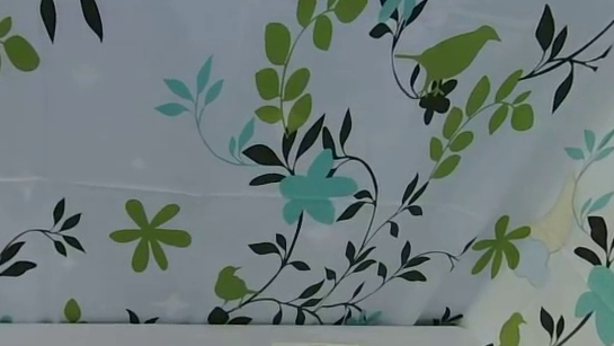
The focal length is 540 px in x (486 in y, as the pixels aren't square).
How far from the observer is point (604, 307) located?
2.244 ft

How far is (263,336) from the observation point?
81.0 centimetres

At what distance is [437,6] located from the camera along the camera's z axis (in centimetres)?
58.6

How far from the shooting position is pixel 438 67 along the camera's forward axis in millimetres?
632

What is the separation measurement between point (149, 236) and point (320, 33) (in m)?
0.35

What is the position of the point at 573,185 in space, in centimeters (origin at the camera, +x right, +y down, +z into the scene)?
(36.3, 2.1, 75.6)

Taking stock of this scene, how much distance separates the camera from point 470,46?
0.62m

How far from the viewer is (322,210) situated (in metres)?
0.73

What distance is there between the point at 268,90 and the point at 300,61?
4.8cm

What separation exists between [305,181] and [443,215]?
22.6 cm

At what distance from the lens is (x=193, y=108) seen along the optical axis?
1.951 ft

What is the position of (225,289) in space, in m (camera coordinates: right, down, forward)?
(-0.120, 0.189, 0.779)

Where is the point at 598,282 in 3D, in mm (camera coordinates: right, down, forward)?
(370, 155, 696)

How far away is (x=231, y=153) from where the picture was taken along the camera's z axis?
0.64 m

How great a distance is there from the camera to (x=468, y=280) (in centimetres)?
92.0
